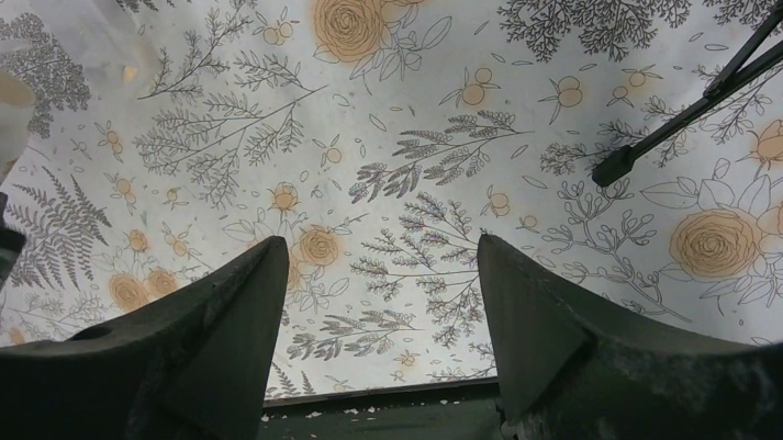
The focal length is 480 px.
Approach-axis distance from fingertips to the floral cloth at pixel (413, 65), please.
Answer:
13 centimetres
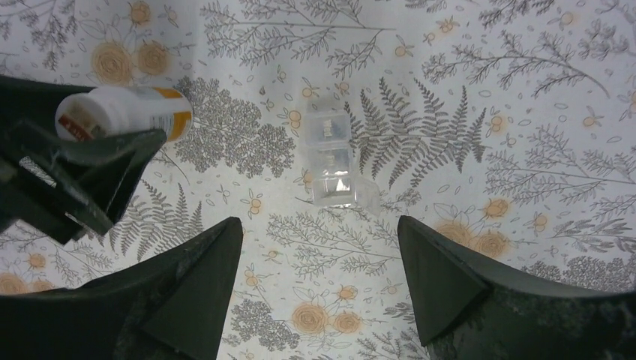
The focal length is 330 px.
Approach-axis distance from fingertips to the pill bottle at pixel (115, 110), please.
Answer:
9 centimetres
